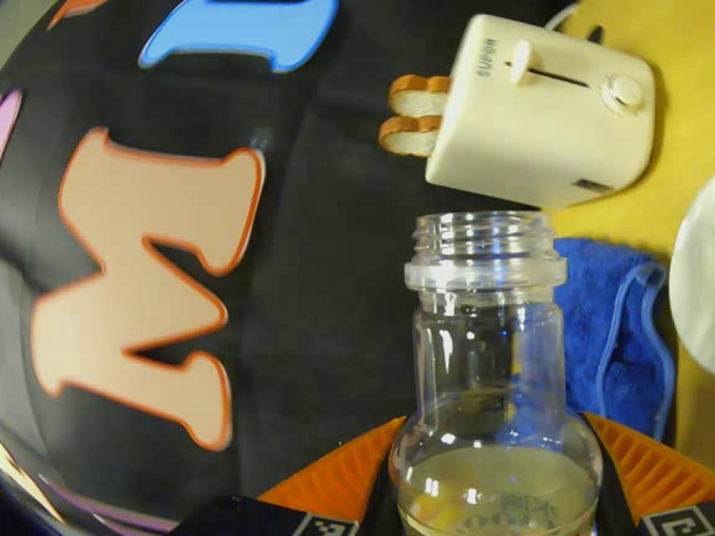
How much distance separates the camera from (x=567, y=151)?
8.20 inches

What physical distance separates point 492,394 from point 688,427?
0.16 m

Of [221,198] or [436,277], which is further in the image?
[221,198]

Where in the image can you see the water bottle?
[495, 419]

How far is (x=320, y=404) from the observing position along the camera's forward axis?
0.42m

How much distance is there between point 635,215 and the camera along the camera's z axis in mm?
225

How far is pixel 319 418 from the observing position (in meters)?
0.42

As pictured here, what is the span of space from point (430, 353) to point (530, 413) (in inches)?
1.23

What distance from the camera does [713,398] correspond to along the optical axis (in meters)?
0.13

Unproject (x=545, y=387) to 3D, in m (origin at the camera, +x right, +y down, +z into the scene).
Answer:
(0.045, 0.035, 0.088)

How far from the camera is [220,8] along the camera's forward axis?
383mm

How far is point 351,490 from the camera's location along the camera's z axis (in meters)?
0.09

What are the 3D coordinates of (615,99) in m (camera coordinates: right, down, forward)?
(0.153, -0.123, 0.187)

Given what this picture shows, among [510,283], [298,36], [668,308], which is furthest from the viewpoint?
[298,36]

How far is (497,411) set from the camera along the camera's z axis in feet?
0.29

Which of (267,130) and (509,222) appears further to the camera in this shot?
(267,130)

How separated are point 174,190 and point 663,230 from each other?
0.49 metres

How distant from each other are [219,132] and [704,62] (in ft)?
1.58
